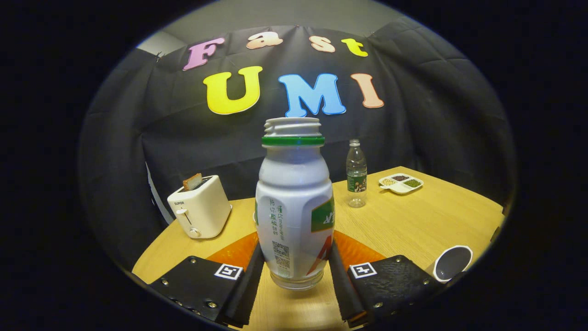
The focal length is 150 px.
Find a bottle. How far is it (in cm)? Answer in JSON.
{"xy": [295, 202], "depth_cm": 7.8}
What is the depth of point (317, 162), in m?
0.09
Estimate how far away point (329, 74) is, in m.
0.69
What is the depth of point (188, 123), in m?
0.55
